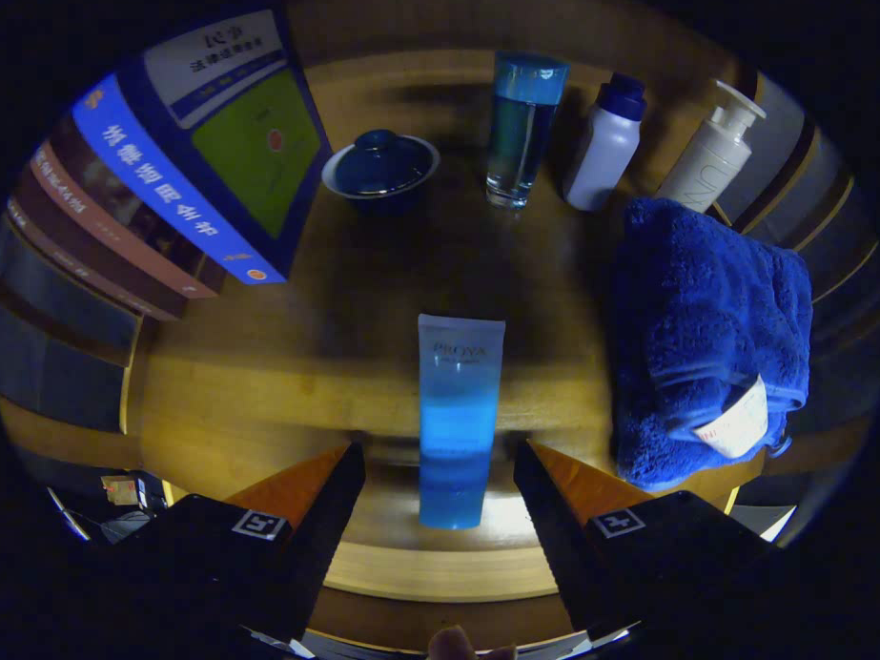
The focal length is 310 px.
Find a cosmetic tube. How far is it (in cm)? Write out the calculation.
Pixel: (458, 417)
Opposite edges: (419, 420), (495, 427)
Apparent size = sqrt((495 - 419)^2 + (427 - 420)^2) = 76 px
Actual size: about 3.7 cm
Depth = focal length * actual size / apparent size = 310 * 3.7 / 76 = 15.1 cm
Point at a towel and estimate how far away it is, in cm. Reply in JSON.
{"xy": [706, 336], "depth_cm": 9.4}
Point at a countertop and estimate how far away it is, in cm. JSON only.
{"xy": [253, 393], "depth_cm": 16.9}
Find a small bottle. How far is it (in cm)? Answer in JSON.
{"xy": [605, 150], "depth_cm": 13.9}
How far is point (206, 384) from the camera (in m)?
0.17
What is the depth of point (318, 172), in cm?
22.0
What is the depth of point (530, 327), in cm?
17.9
